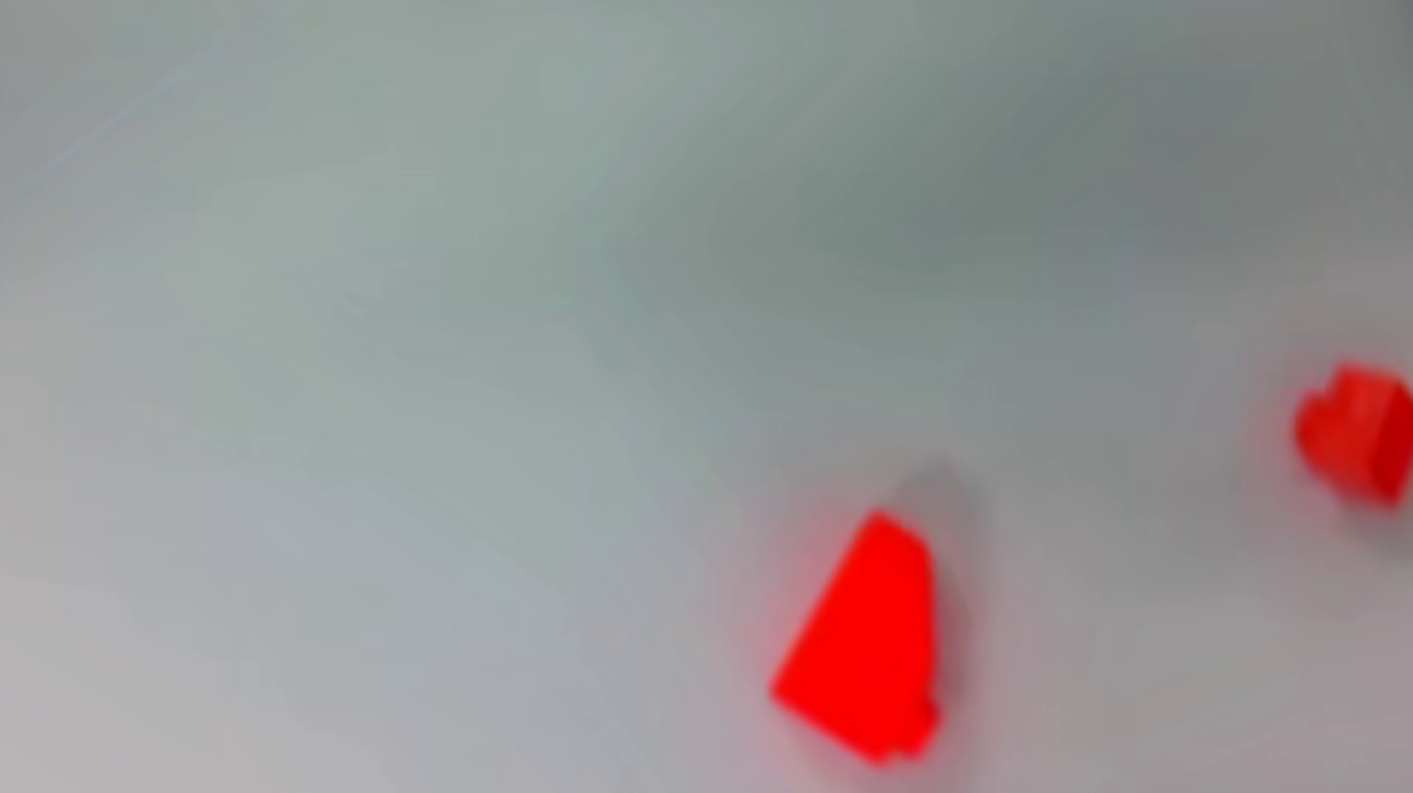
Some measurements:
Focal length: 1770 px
the red block @ (856, 671) real width (millimetres): 20
the red block @ (856, 671) depth (from camera) (millimetres): 275
length of the red block @ (856, 671) (millimetres): 30
